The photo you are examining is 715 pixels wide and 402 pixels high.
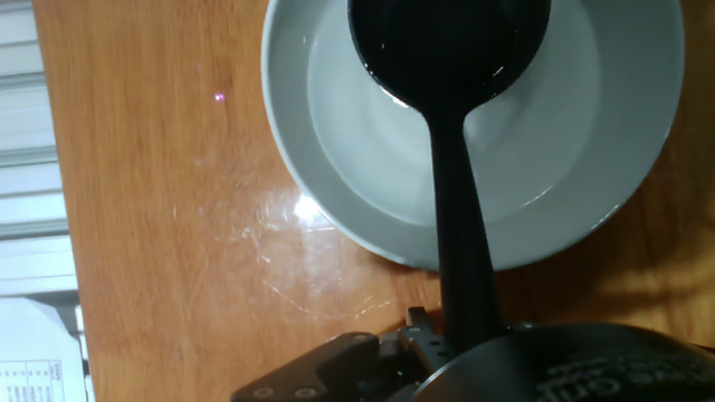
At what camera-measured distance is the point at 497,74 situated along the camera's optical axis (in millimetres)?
230

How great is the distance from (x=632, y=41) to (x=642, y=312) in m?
0.16

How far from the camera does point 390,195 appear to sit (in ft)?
0.91

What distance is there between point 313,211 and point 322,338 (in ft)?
0.26

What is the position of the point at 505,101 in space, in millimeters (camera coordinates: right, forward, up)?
(78, 281, 57)

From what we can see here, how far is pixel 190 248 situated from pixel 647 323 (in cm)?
28.1

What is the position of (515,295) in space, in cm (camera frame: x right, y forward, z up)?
(9.1, 30.7, -5.6)

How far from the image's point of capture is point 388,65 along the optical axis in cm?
23.0

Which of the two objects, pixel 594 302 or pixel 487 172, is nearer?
pixel 487 172

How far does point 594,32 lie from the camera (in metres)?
0.26

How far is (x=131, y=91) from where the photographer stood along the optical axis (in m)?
0.30

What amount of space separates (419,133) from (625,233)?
137 millimetres

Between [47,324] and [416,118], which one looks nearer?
[416,118]

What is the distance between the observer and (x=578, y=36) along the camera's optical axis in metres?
0.27

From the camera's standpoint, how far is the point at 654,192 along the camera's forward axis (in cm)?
29.9

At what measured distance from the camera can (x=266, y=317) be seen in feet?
1.03

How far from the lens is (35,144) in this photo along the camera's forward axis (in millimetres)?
309

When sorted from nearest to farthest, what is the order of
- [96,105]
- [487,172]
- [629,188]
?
[629,188] → [487,172] → [96,105]

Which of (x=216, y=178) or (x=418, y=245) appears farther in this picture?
(x=216, y=178)

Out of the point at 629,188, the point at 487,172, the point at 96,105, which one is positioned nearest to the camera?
the point at 629,188

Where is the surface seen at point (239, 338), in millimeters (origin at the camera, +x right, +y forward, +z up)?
(-78, 314, -84)

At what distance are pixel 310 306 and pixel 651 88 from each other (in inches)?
8.49

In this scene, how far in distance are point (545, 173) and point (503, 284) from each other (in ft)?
0.24
